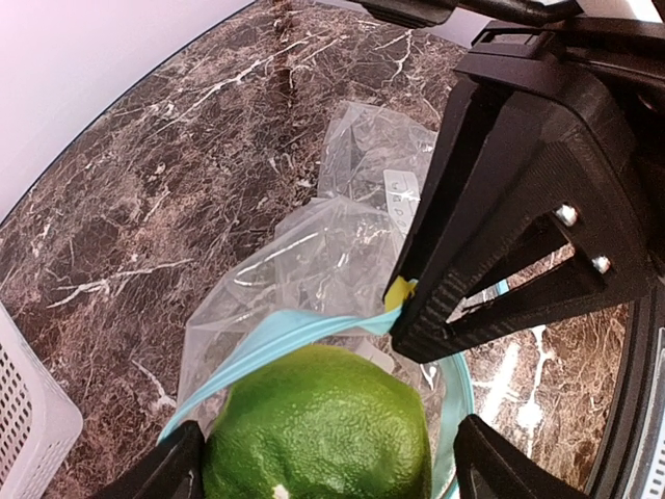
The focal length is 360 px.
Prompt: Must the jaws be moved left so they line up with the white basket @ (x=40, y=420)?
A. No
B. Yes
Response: B

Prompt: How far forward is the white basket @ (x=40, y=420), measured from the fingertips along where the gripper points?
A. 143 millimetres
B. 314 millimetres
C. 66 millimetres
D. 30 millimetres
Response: D

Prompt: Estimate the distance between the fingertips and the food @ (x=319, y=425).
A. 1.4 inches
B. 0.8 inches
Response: B

